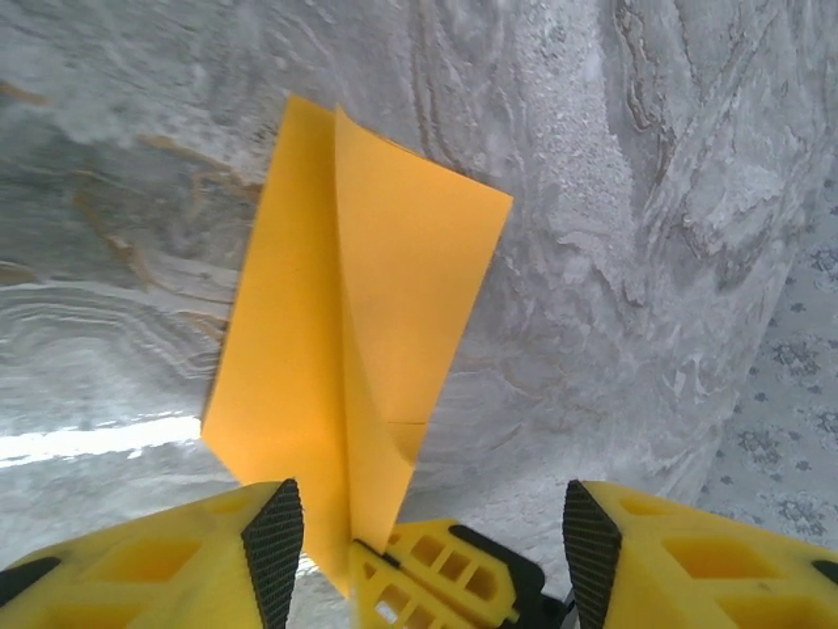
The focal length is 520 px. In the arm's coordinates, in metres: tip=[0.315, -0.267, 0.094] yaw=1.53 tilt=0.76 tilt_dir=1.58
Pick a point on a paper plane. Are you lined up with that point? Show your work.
Paper plane: at (329, 329)
Going straight down, the gripper lands at: (240, 356)
Offset right in the image ≈ 0.029 m
Offset up in the image ≈ -0.001 m
Image right, in the arm's axes = (cos(yaw), sin(yaw)) = (cos(1.53), sin(1.53)) = (0.041, 0.999)
Image up, in the arm's axes = (-sin(yaw), cos(yaw)) = (-0.999, 0.041)
Move = offset right × image right + offset up × image up = 0.029 × (0.041, 0.999) + (-0.001) × (-0.999, 0.041) = (0.002, 0.029) m
New position = tip + move = (0.315, -0.267) + (0.002, 0.029) = (0.317, -0.238) m
Distance to move = √(0.002² + 0.029²) = 0.029 m
Lined up (within 0.02 m)? 0.029 ≥ 0.02, so no
